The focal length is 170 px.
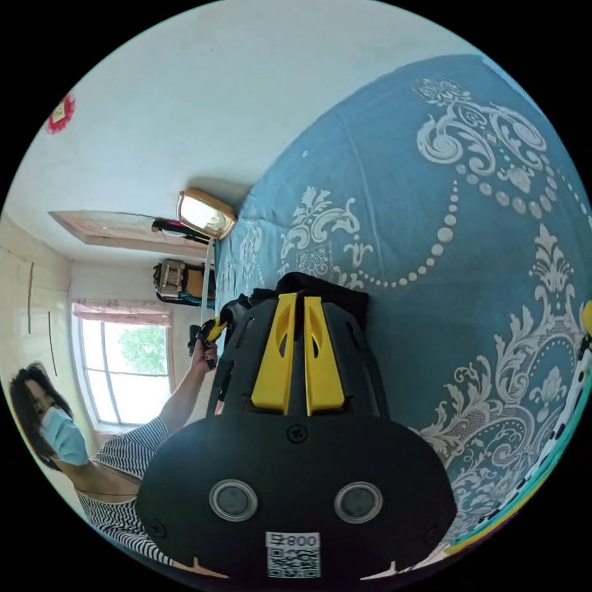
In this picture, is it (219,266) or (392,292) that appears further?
(219,266)

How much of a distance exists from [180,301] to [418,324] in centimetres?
323.6

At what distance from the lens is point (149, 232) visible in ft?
4.54

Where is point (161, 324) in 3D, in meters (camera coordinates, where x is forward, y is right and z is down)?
(2.747, -2.689, 0.475)

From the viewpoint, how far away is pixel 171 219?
1.11m

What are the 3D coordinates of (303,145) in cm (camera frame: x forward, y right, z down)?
(43.5, 1.7, -51.4)

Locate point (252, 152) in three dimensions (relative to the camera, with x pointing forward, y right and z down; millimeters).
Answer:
(553, -194, -625)

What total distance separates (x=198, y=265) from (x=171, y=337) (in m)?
1.66

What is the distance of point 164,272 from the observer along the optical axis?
2.15m

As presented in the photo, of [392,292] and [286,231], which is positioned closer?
[392,292]

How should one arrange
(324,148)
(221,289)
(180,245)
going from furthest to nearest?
(180,245) > (221,289) > (324,148)

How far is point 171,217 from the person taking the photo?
1.07 meters

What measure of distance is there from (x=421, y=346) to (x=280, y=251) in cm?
44.3

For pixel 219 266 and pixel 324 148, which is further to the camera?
pixel 219 266

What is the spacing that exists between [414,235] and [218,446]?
294 mm

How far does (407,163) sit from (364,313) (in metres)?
0.27

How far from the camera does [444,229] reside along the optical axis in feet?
0.56

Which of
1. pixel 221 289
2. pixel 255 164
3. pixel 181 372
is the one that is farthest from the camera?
pixel 181 372

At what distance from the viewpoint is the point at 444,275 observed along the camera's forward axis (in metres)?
0.17

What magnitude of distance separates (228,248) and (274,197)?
24.47 inches

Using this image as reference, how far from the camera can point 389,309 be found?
23.8cm

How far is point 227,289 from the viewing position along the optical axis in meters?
1.00

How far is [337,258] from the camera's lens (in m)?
0.33
